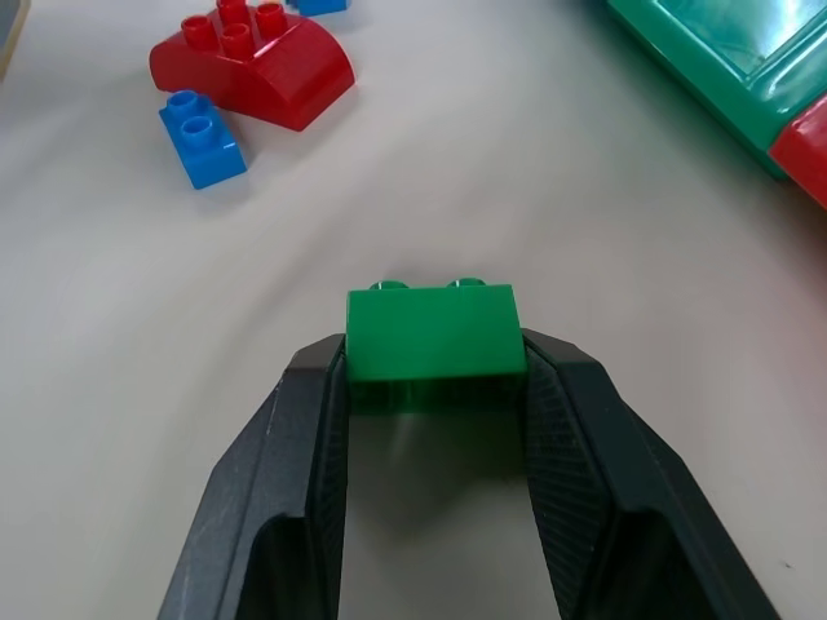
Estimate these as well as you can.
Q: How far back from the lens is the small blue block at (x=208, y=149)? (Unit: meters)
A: roughly 0.136 meters
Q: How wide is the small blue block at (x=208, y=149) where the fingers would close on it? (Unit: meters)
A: roughly 0.015 meters
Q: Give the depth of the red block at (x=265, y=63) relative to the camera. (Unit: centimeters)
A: roughly 14.6 centimeters
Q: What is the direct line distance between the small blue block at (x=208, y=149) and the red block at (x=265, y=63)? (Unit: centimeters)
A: roughly 3.2 centimeters
